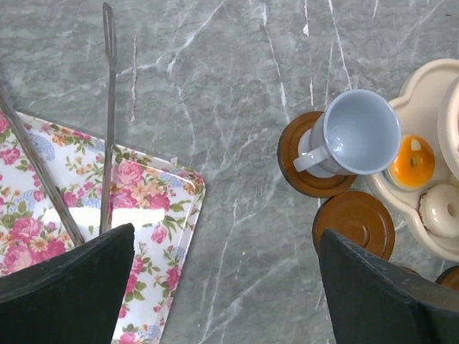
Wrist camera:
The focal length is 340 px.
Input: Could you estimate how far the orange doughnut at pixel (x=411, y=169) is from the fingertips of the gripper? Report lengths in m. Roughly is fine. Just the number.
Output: 0.35
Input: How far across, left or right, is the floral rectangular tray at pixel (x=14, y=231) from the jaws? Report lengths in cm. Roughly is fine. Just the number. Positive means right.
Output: -23
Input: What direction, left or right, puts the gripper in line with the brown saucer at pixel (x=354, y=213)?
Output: right
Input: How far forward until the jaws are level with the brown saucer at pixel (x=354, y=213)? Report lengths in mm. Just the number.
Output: 172
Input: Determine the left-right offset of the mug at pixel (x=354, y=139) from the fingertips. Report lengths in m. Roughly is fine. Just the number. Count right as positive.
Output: +0.14
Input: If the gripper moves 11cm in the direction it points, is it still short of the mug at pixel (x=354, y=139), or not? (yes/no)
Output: yes
